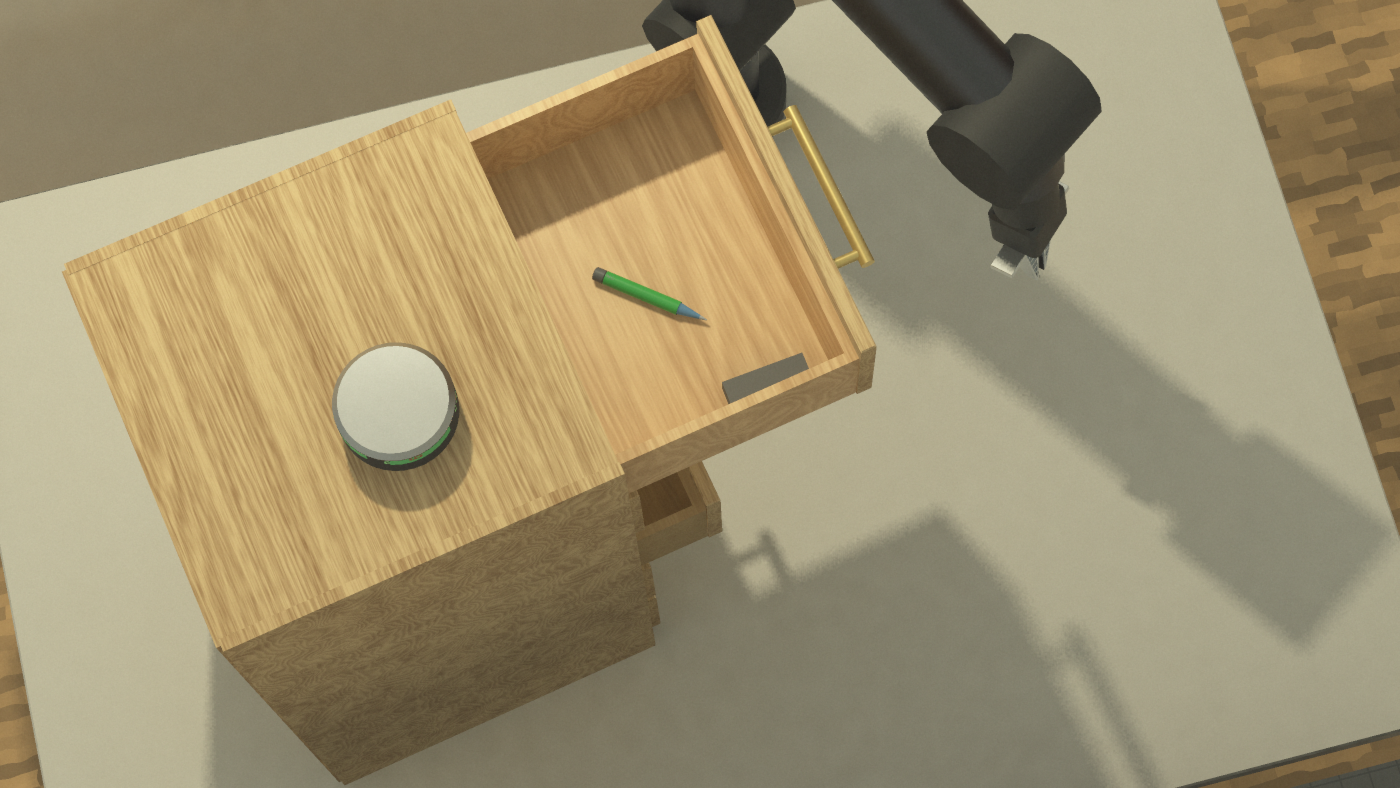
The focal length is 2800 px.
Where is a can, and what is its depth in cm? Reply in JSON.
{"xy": [395, 406], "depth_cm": 191.8}
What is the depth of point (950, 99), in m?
2.12
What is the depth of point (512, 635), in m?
2.22
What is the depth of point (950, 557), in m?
2.51
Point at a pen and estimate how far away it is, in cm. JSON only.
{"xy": [643, 293], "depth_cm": 208.1}
